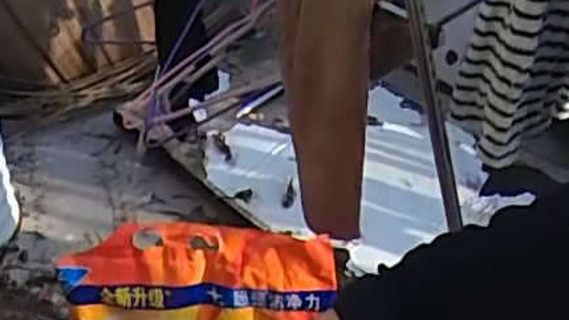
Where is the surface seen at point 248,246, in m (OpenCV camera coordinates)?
(-0.041, 0.099, 0.885)

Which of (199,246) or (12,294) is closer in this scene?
(199,246)

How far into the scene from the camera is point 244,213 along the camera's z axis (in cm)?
141.1

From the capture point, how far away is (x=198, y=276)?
0.91 m

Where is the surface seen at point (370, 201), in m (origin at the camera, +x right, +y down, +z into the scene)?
(0.152, 0.073, 1.365)

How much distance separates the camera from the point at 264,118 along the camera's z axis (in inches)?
64.38

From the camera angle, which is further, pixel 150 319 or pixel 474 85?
pixel 150 319

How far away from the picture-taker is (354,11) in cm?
90.0

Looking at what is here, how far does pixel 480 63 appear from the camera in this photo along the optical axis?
2.603ft

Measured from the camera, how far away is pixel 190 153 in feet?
4.82

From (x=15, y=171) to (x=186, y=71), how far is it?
0.69 metres

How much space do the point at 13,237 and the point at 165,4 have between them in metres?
0.56

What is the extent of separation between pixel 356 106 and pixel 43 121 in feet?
2.89

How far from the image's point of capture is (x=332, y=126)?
1.01m

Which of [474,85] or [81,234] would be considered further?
[81,234]

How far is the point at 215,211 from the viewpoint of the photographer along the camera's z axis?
4.708 ft

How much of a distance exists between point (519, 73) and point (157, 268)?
467 mm

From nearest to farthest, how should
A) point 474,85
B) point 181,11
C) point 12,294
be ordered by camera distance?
point 474,85, point 181,11, point 12,294

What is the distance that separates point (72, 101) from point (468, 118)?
3.405ft

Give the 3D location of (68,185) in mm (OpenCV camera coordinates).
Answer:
(-424, 49, 1517)

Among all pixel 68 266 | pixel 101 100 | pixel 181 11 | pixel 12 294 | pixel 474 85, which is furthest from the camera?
pixel 101 100

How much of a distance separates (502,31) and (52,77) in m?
1.11

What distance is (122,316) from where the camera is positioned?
3.106ft
